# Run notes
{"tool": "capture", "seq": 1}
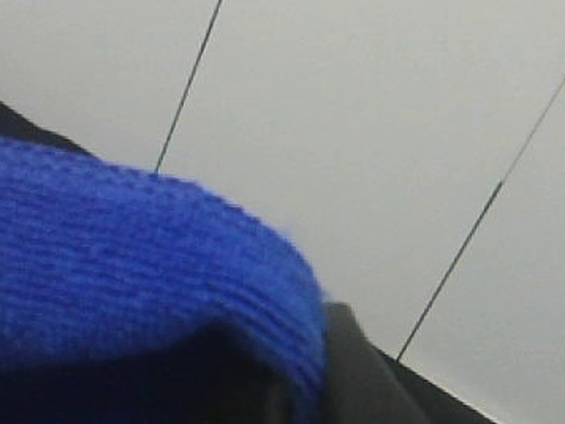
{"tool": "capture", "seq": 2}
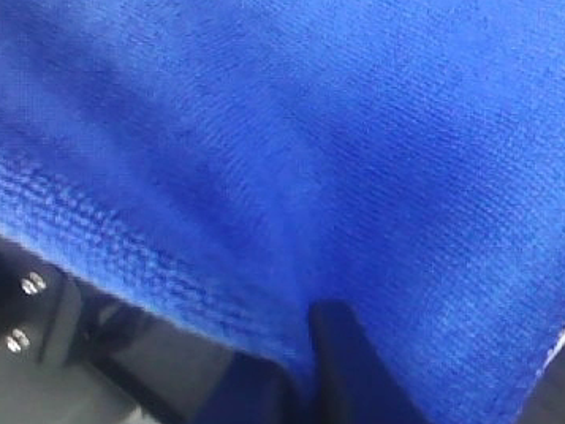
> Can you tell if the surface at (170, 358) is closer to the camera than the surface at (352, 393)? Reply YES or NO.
NO.
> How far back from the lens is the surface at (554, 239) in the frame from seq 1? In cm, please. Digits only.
88.7
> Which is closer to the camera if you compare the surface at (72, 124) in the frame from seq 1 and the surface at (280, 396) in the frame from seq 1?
surface at (280, 396) in the frame from seq 1
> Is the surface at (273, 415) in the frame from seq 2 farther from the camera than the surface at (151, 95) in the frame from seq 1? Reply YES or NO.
NO.
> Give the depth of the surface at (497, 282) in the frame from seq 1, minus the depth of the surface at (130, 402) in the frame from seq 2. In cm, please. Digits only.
48.4
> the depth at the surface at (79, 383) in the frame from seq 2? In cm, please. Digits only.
42.2
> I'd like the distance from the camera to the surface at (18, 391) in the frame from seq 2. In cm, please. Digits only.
38.9
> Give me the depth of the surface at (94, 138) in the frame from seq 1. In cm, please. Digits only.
107.2
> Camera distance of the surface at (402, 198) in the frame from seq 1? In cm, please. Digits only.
93.3
